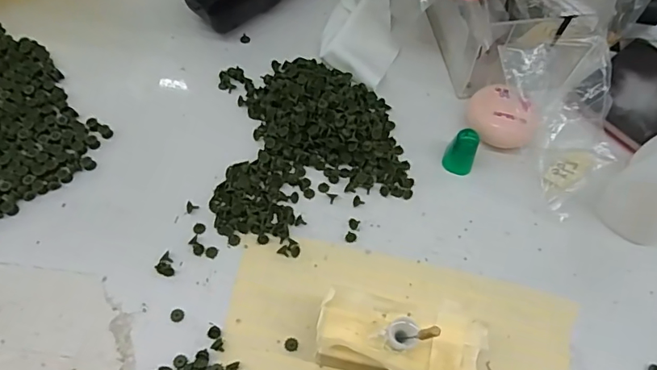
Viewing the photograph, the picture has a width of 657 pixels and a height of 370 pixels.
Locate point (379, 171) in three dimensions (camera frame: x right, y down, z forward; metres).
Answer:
(0.034, -0.009, 0.315)

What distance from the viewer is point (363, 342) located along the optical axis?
0.235 meters

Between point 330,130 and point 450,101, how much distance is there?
9.9 cm

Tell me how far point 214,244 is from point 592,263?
0.234m

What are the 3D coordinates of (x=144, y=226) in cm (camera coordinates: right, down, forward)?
(-11.1, 2.6, 29.7)

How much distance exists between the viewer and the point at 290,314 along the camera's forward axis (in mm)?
274

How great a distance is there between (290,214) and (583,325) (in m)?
0.187

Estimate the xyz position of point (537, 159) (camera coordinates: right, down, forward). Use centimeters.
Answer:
(13.9, -1.7, 31.4)

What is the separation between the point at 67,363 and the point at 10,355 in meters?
0.030

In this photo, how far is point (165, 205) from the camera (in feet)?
0.998

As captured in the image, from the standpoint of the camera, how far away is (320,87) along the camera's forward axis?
0.333 metres

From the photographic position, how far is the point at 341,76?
35.1cm

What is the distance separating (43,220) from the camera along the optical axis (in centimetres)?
30.0

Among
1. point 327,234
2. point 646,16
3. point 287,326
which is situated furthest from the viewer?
point 646,16

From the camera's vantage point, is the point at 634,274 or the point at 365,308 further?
the point at 634,274

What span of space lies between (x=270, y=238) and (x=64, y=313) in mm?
119

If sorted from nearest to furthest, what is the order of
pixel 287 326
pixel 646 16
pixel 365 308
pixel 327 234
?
pixel 365 308 < pixel 287 326 < pixel 327 234 < pixel 646 16

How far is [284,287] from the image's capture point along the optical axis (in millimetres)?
282

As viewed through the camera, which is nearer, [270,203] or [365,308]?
[365,308]

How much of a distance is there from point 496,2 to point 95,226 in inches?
11.87

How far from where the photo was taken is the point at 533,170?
31.3 centimetres

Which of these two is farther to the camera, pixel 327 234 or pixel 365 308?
pixel 327 234

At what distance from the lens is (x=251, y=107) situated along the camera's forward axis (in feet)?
1.115
